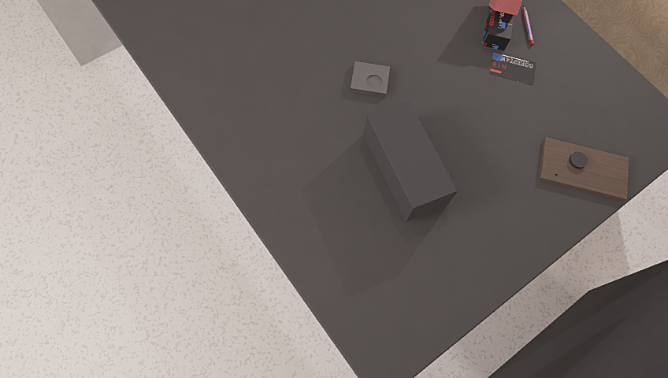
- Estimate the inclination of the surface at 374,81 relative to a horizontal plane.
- 0°
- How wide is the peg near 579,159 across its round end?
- 3.1 cm
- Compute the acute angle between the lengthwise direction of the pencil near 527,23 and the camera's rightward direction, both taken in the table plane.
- 88°
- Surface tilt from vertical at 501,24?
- 90°
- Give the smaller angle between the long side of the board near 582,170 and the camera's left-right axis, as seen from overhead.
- 14°
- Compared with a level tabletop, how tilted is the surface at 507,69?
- 0°
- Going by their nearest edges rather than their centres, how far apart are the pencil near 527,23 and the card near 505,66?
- 3.6 cm
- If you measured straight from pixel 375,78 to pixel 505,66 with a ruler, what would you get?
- 25.9 cm
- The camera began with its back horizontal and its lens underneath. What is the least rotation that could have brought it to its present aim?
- 22°
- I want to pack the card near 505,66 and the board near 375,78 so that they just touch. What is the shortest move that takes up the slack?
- 19.5 cm
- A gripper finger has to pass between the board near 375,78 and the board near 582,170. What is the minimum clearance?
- 30.0 cm
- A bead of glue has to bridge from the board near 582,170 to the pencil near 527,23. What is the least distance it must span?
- 20.8 cm
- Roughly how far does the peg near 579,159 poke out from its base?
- 0.7 cm
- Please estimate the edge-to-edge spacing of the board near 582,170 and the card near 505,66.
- 11.7 cm
